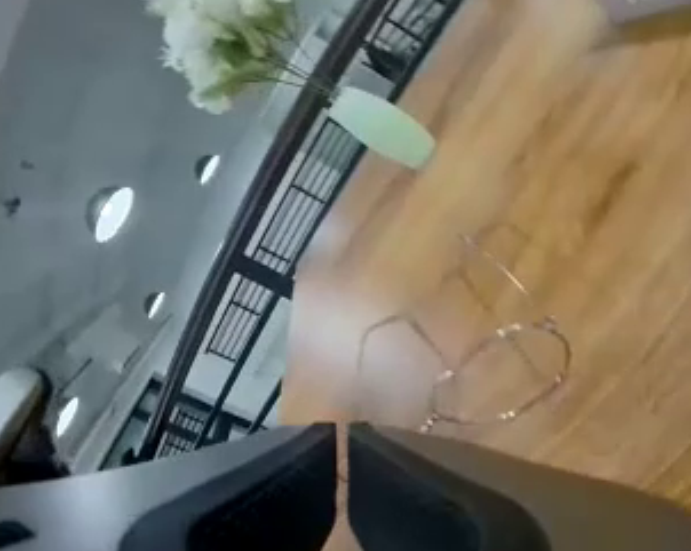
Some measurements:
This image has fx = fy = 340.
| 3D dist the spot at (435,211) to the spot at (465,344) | 6 in |
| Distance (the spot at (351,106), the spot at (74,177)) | 192 in |
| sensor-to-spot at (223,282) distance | 44 in |
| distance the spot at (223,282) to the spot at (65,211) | 168 in |
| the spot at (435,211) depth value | 12 in |
